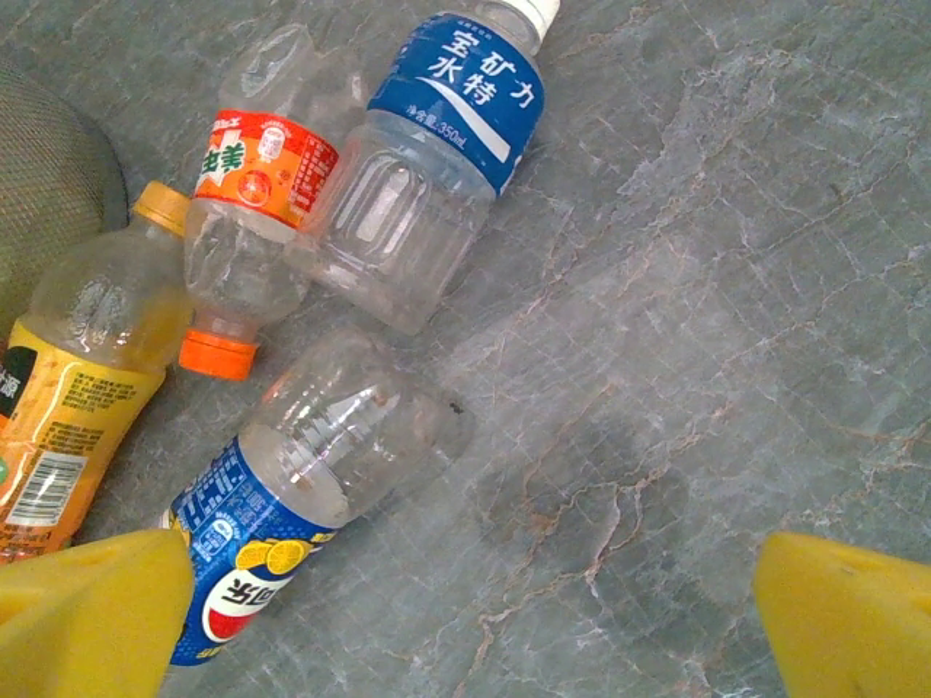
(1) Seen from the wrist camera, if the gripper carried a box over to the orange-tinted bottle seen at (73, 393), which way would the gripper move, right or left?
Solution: left
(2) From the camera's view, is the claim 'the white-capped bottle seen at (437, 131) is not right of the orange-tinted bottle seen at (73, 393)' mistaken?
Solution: yes
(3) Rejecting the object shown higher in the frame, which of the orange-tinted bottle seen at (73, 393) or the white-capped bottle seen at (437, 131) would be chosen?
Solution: the orange-tinted bottle
